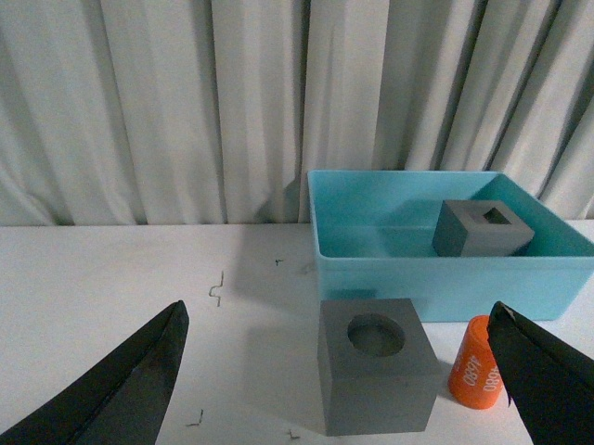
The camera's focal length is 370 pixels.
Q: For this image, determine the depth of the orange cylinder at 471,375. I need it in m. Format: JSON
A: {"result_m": 0.332}
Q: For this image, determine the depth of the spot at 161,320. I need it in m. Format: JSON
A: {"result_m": 0.088}
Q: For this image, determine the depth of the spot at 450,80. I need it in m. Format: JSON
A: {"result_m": 0.521}
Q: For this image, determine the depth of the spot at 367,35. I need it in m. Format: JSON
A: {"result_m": 0.472}
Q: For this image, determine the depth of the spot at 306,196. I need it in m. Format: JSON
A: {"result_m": 0.608}
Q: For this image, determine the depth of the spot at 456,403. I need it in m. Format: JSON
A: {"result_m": 0.355}
